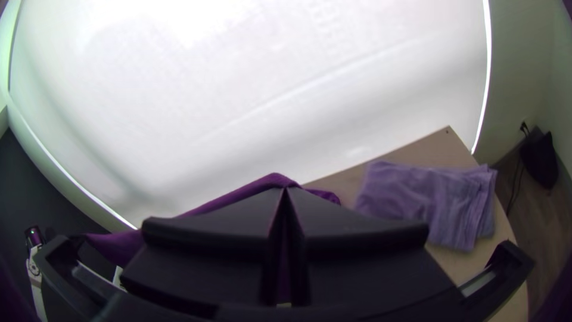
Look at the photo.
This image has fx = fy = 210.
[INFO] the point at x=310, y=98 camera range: 17.7 in
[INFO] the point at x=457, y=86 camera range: 16.6 in
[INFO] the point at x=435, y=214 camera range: 11.5 in
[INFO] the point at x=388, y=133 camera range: 20.4 in
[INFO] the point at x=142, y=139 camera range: 19.8 in
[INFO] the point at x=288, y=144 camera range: 20.9 in
